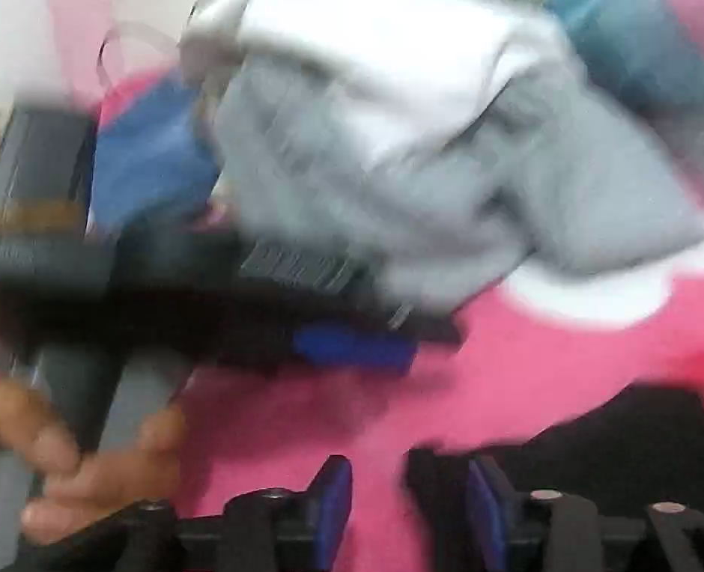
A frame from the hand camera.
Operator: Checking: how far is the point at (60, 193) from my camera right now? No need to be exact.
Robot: 16 centimetres.
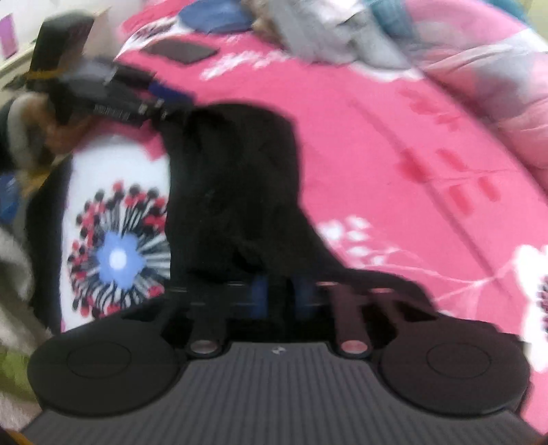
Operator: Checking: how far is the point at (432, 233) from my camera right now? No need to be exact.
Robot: 22 centimetres.
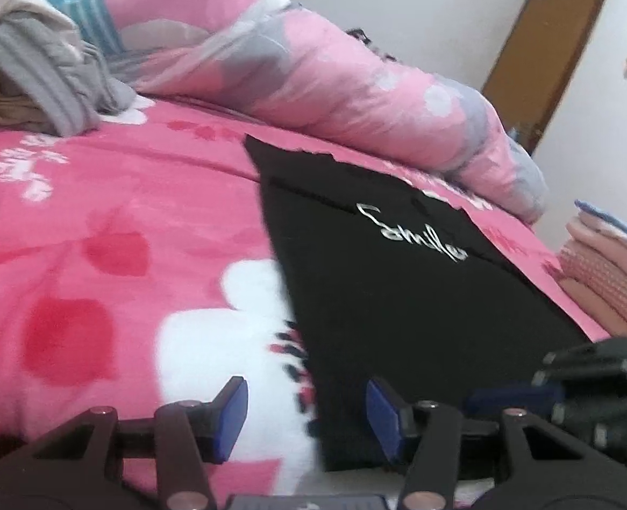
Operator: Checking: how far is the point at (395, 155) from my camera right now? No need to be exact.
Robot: 91 centimetres.
